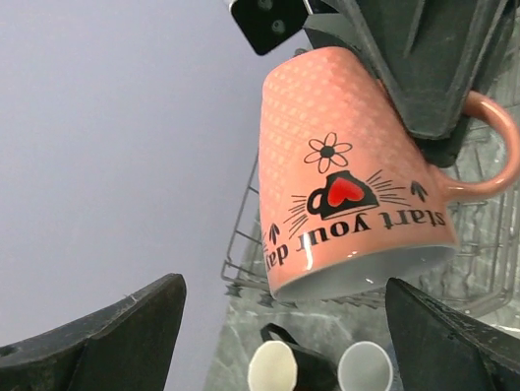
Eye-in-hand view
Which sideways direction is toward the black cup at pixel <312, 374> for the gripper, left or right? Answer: Right
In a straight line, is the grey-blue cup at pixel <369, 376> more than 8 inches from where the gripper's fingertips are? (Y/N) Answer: Y
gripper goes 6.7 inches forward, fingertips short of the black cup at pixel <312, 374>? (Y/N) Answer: N
